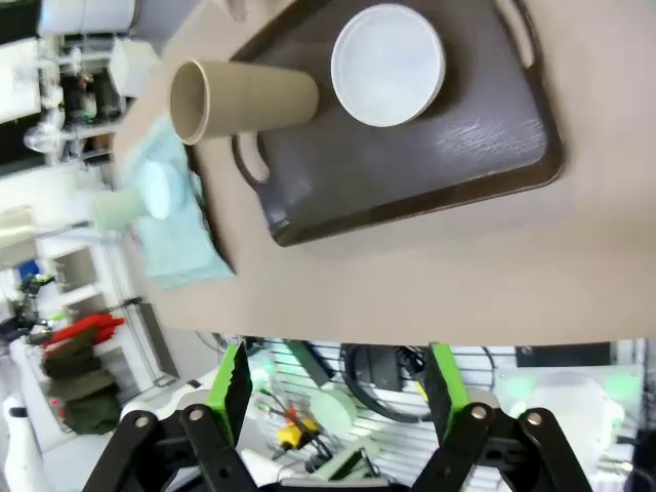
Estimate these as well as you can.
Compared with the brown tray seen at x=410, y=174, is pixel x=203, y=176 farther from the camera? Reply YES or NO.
YES

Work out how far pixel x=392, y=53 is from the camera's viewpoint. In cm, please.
33.6 cm

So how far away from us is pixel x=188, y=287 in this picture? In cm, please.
82.1 cm

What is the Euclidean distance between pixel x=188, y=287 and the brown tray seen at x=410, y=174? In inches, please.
24.6 in

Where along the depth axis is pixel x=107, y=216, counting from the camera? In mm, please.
668 mm

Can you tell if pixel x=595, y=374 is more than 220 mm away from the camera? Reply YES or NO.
YES

